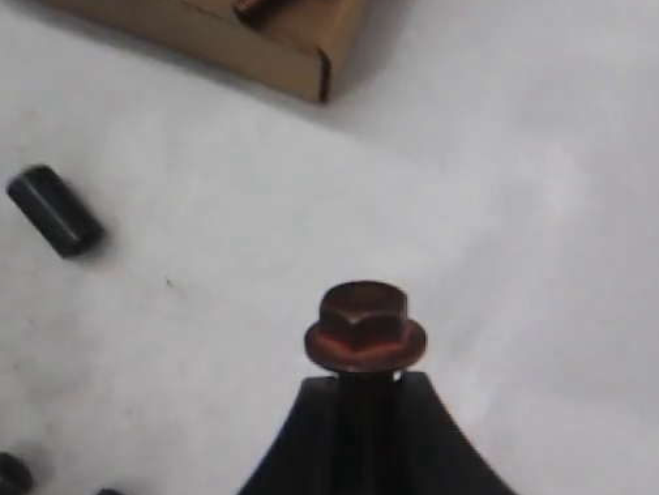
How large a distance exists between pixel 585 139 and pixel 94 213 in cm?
19.3

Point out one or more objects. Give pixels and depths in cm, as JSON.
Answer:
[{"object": "bolt", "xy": [367, 328], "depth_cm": 9.9}, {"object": "cardboard box", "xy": [200, 42], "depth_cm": 24.1}]

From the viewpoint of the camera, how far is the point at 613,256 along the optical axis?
9.77 inches

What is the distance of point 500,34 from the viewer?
25.5 centimetres

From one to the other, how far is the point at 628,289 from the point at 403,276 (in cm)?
8.8

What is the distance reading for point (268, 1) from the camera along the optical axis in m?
0.25

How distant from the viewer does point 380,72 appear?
0.25m

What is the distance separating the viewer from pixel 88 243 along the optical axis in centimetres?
23.7

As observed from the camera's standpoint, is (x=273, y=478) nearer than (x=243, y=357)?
Yes

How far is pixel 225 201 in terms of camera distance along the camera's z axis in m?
0.25

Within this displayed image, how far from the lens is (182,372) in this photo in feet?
0.80

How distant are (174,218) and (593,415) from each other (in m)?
0.18

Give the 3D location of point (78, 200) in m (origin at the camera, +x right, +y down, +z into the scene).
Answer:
(-0.094, -0.018, 0.246)

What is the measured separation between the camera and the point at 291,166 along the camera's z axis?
0.25m

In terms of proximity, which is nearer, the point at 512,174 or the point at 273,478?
the point at 273,478

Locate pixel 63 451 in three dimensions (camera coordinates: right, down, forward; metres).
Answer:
(-0.095, 0.073, 0.239)

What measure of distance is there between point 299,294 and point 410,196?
0.06m
